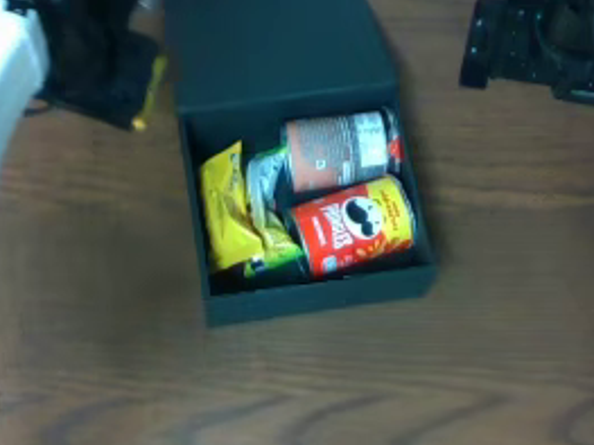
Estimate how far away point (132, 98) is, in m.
0.73
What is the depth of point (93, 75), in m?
0.71
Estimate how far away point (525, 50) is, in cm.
74.8
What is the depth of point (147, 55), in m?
0.73
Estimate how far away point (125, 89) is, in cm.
73.0
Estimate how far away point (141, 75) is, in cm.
72.9
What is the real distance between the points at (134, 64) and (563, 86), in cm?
30.7
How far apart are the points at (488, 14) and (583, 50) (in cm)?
11.3
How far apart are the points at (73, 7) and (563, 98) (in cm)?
36.7
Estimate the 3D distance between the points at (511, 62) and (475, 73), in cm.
3.5
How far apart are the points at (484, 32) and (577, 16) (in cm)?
13.6
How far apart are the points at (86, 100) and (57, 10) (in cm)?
16.3
